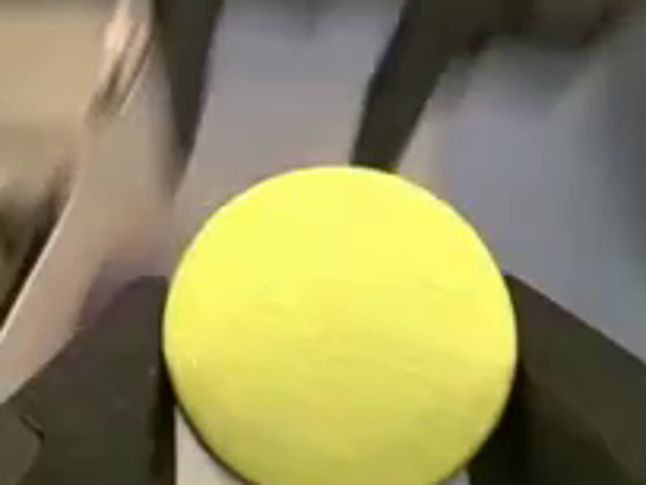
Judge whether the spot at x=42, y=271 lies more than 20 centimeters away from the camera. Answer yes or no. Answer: yes
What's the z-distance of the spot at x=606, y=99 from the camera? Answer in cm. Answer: 56.8
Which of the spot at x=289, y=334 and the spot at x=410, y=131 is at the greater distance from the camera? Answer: spot at x=410, y=131
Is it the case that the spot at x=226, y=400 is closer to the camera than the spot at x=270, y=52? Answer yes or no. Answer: yes
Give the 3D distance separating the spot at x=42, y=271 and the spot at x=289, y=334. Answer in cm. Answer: 30.5
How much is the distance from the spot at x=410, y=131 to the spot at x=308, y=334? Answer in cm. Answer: 20.0
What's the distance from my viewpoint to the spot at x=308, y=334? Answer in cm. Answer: 8.6
